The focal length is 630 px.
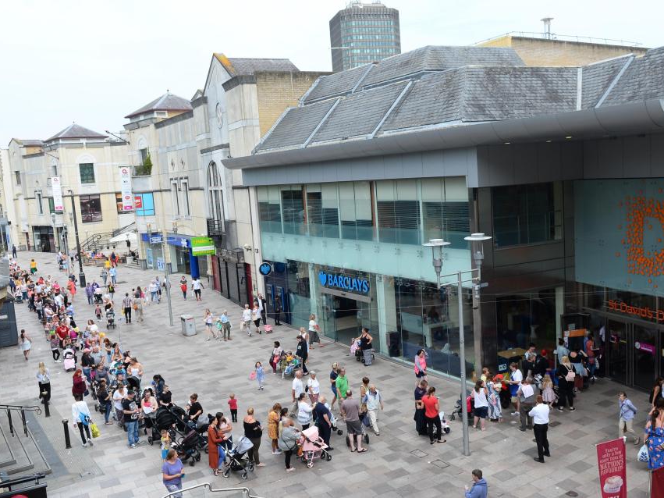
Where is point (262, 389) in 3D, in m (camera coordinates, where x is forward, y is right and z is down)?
(20.75, -2.27, 4.62)

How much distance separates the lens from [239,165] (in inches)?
1211

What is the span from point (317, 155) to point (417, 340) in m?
8.04

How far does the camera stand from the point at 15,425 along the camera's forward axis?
19.1m

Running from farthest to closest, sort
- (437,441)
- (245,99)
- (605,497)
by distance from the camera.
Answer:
(245,99) → (437,441) → (605,497)

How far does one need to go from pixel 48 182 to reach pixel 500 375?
215 ft

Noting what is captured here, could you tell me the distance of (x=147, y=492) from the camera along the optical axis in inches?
557

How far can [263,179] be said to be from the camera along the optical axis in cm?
2999

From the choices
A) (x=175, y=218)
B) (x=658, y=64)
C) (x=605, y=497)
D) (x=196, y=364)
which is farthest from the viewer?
(x=175, y=218)

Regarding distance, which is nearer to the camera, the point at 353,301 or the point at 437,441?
the point at 437,441

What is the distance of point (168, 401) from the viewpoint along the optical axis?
1704cm

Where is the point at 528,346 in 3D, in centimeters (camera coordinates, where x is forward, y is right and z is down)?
(1938, 608, 303)

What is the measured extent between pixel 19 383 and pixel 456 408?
1688 centimetres

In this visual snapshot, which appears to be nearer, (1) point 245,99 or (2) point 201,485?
(2) point 201,485

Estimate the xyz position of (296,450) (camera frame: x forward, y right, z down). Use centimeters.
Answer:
(1507, -84, 481)

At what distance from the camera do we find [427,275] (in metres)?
20.5

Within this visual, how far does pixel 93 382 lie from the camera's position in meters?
21.0

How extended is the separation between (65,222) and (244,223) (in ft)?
136

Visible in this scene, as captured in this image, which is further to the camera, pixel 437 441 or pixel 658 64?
pixel 658 64

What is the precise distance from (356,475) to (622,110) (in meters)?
9.83

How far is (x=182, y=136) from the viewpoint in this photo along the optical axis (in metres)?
42.9

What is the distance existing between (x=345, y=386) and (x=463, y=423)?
3928 mm

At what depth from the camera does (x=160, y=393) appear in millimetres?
18023
